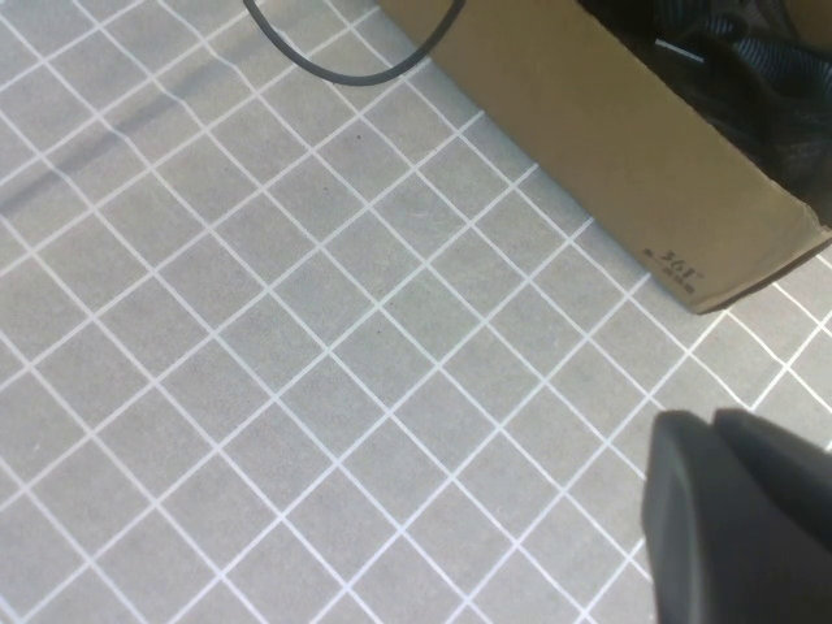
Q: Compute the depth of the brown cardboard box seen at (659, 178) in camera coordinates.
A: 41.1 cm
